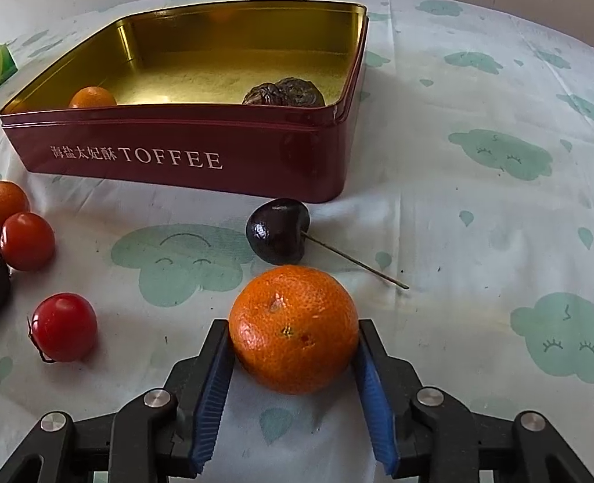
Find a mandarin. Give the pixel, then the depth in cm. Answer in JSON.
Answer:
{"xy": [295, 329], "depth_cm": 9.7}

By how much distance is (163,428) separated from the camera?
0.069 metres

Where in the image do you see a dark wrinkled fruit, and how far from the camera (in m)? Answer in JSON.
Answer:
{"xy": [287, 93], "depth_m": 0.186}

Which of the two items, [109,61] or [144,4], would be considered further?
[144,4]

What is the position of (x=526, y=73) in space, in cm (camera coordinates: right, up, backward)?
(22.7, 16.5, -27.1)

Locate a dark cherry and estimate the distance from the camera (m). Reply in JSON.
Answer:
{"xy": [277, 231], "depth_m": 0.140}

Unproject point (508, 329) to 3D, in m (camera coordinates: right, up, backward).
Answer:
(0.087, -0.037, -0.126)

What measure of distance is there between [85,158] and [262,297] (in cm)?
15.1

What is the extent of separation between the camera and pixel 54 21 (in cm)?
65.9

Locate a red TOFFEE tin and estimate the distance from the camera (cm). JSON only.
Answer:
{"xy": [177, 158], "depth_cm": 16.6}

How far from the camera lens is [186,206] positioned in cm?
17.4

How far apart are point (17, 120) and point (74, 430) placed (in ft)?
0.670

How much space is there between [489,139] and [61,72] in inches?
12.95

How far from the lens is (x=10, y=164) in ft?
0.712

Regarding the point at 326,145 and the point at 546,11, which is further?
the point at 546,11

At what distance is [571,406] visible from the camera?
102mm

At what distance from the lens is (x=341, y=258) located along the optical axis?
15.1 centimetres

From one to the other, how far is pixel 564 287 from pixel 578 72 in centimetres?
34.7

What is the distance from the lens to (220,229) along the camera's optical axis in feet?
0.539

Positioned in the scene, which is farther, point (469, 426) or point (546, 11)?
point (546, 11)

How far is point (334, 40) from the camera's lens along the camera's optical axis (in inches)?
10.38
